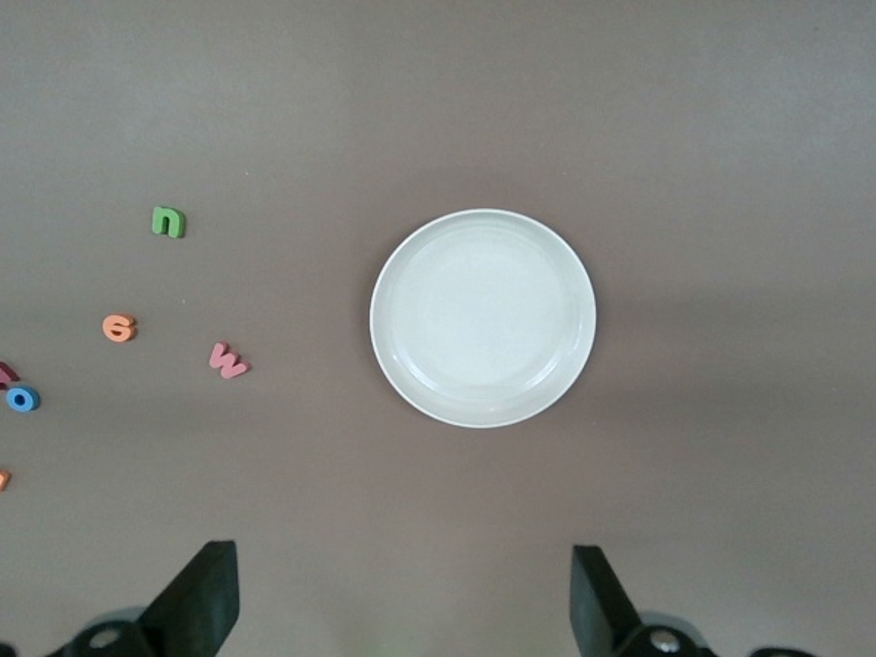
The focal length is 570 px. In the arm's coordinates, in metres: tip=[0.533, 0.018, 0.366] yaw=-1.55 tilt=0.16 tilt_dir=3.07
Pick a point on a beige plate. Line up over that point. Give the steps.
Beige plate: pixel (483, 318)
Spot straight below the gripper: (436, 309)
Gap right in the image ~ 0.043 m
Gap up in the image ~ -0.010 m
Image right, in the arm's axes = (cos(yaw), sin(yaw)) = (cos(-1.55), sin(-1.55)) = (0.021, -1.000)
Image up, in the arm's axes = (-sin(yaw), cos(yaw)) = (1.000, 0.021)
Move = gap right * image right + gap up * image up = 0.043 * (0.021, -1.000) + (-0.010) * (1.000, 0.021) = (-0.009, -0.043) m
Goal = tip + move = (0.533, 0.018) + (-0.009, -0.043) = (0.524, -0.025) m
Length of the move = sqrt((-0.009)**2 + (-0.043)**2) = 0.044 m
Already lined up (within 0.02 m)? 0.044 >= 0.02, so no
